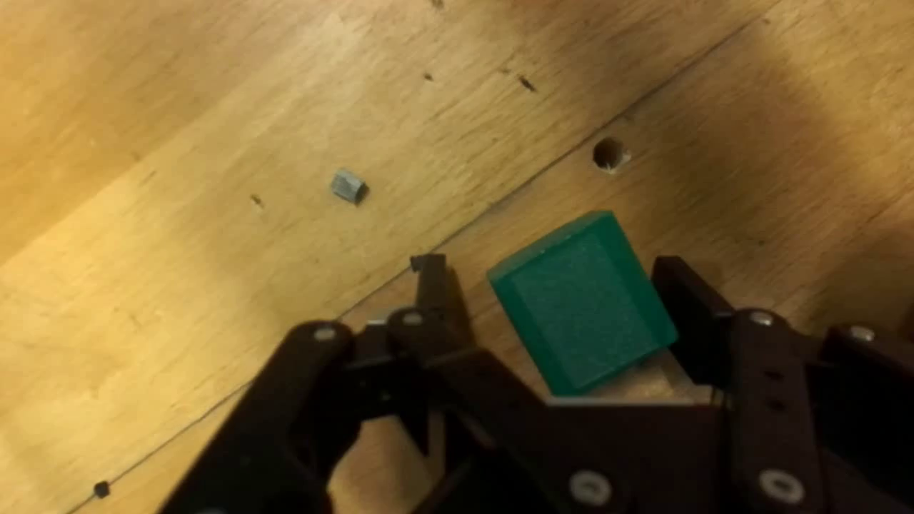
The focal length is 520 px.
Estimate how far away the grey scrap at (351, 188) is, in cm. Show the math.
Actual size ≈ 1.1 cm
Edge pixels: (333, 179), (365, 195)
Size in the image = √((365 − 333)² + (195 − 179)²) = 36 px
Distance from the camera = focal length × actual size ÷ size in the image = 520 × 1.1 ÷ 36 = 15.9 cm
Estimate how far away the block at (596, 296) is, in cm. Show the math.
Actual size ≈ 3.6 cm
Edge pixels: (521, 339), (644, 271)
Size in the image = √((644 − 521)² + (339 − 271)²) = 141 px
Distance from the camera = focal length × actual size ÷ size in the image = 520 × 3.6 ÷ 141 = 13.3 cm
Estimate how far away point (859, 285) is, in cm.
16.5
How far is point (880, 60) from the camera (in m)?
0.16
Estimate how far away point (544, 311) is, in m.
0.14
